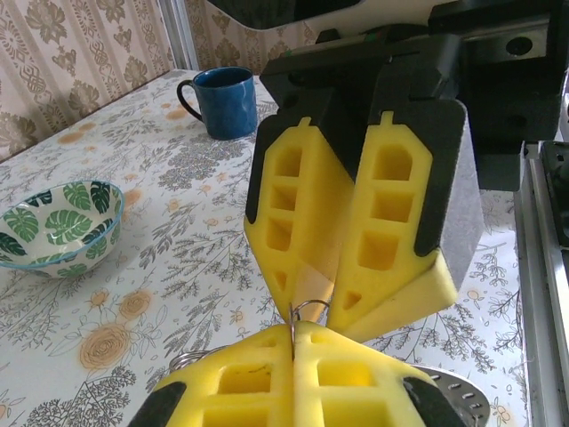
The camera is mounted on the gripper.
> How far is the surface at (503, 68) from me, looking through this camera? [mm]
105 millimetres
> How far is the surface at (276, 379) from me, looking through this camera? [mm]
65 millimetres
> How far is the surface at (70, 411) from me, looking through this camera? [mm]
246 millimetres
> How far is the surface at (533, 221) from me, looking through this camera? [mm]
361 millimetres
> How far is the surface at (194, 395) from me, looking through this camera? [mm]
61 millimetres
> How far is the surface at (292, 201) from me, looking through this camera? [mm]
117 millimetres
